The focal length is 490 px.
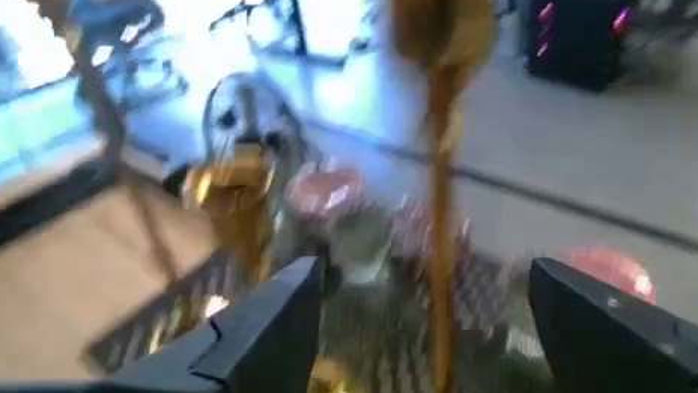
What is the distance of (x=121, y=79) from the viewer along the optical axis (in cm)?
332.6

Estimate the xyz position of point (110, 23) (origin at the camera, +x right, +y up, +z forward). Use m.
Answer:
(-1.440, 1.052, 3.057)

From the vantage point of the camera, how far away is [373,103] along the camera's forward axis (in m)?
2.852

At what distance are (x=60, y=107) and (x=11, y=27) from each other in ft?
1.878

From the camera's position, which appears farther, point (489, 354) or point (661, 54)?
point (661, 54)

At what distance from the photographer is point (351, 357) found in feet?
0.945

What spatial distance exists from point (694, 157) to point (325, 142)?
172.9 centimetres

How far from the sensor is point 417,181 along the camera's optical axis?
7.119ft

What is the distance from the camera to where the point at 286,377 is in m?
0.080

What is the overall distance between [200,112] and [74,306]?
8.391ft

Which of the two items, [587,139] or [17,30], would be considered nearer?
[587,139]

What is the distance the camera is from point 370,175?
7.439 ft

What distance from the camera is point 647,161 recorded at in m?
2.039

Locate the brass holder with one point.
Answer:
(435, 146)

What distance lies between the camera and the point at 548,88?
2.707 m

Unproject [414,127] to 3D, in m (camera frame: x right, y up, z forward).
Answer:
(0.353, 0.368, 2.575)

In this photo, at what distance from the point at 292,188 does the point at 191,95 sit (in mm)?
3049
